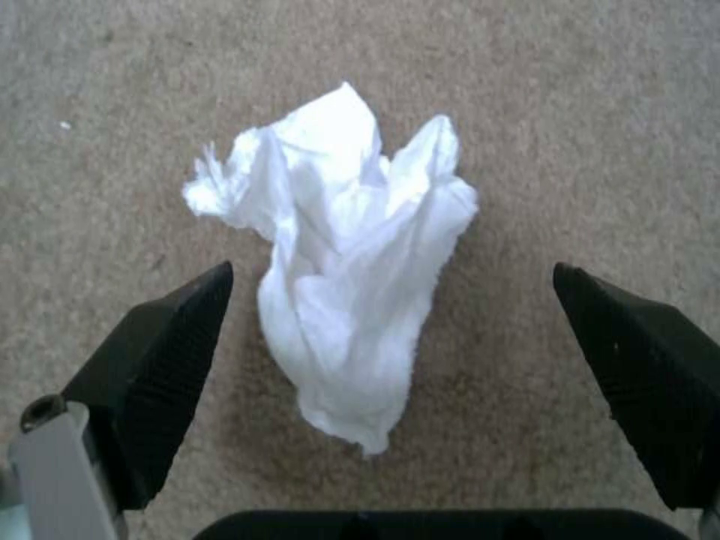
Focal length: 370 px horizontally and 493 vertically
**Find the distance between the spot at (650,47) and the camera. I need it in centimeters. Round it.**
15

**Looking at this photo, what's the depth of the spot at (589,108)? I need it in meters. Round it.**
0.15

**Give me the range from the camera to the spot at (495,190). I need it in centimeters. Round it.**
14

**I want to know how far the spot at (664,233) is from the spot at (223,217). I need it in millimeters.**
163

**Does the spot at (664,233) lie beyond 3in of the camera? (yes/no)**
yes

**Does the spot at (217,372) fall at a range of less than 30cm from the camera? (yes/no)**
yes

